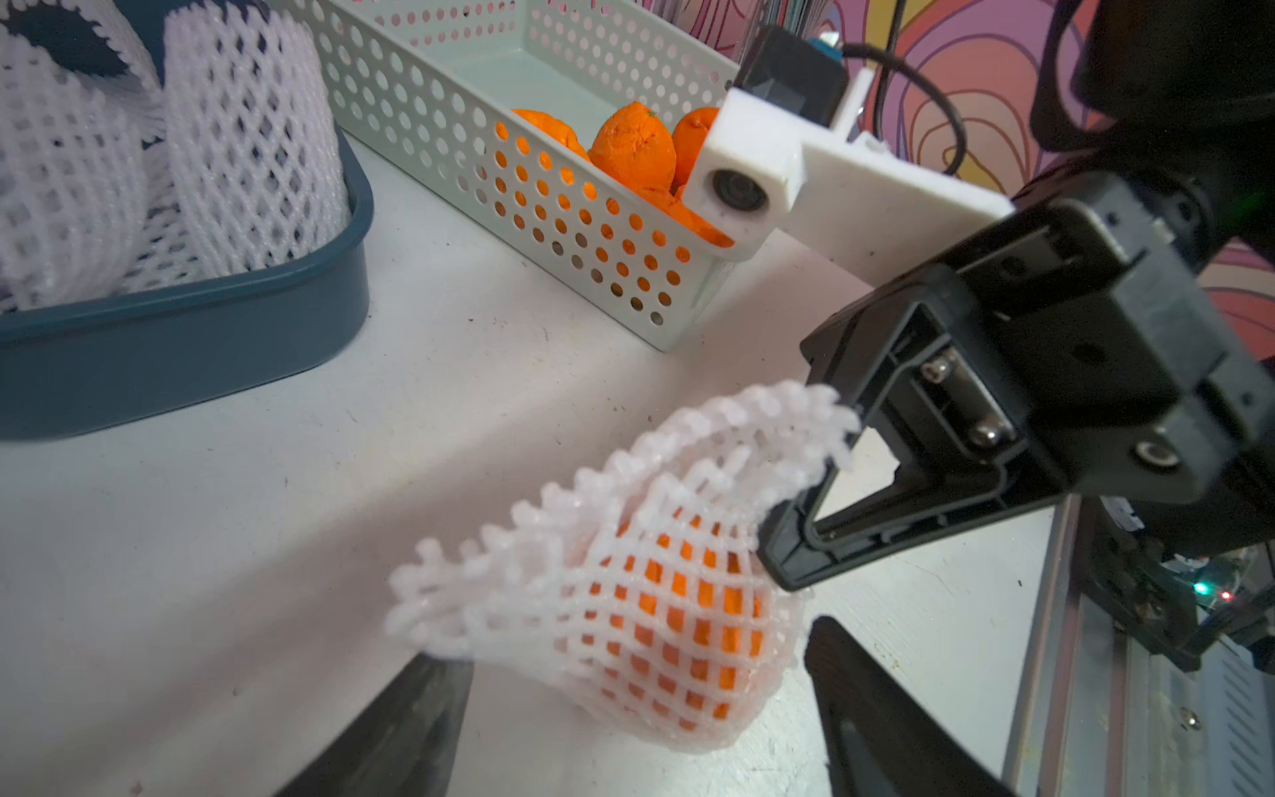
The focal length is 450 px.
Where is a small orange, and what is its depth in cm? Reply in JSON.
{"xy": [635, 153], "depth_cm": 30.1}
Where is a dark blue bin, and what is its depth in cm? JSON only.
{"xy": [126, 358], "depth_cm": 14.4}
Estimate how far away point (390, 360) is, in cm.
22.0
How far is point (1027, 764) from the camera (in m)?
0.20
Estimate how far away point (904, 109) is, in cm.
55.8
